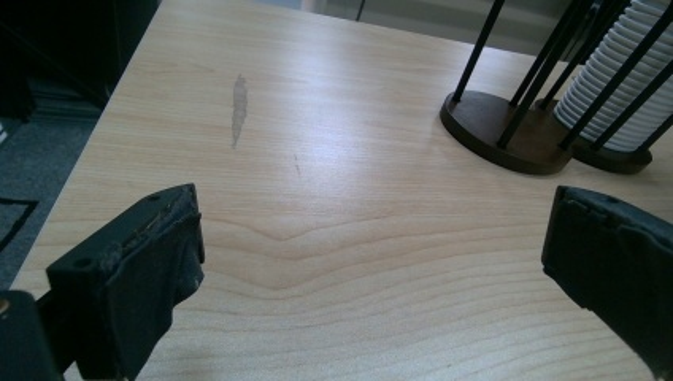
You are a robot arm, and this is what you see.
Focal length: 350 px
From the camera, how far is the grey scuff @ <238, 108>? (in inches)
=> 9.0 in
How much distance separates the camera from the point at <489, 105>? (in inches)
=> 11.9 in
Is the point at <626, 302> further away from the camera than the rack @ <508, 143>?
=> no
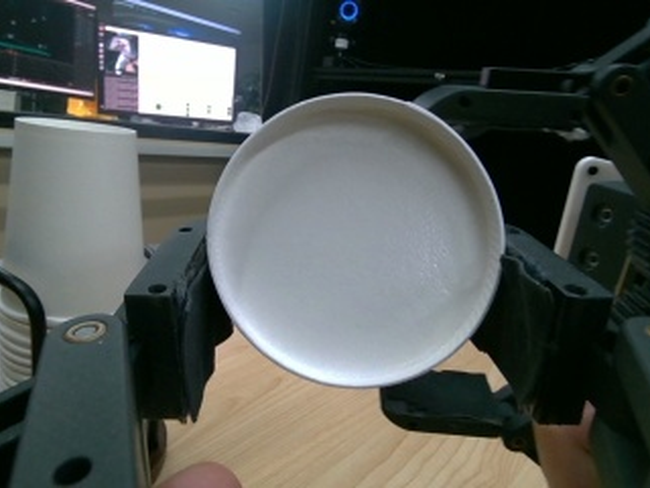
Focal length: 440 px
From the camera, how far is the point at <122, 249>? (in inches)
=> 8.5 in
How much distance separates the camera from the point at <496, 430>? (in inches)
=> 5.8 in
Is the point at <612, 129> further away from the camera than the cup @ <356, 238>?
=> yes
